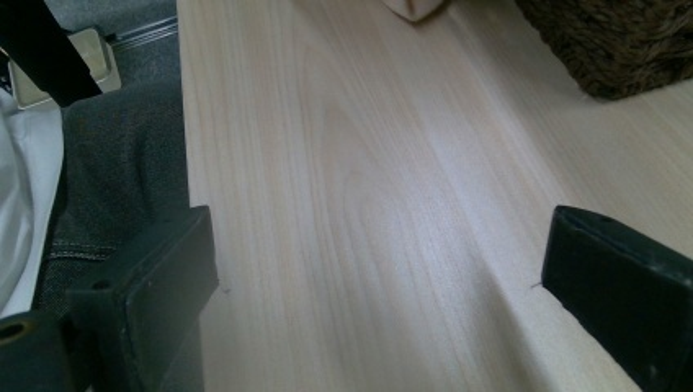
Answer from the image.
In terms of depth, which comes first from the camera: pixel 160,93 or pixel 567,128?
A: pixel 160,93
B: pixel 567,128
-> B
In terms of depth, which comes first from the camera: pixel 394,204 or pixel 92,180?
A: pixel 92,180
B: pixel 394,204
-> B
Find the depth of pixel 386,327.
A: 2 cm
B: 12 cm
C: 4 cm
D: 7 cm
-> B
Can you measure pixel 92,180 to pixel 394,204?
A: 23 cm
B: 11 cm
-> A
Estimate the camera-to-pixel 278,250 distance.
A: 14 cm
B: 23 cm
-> A
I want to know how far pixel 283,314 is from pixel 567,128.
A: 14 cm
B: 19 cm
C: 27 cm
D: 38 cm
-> A
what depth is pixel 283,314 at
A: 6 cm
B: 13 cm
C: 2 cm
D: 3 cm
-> B
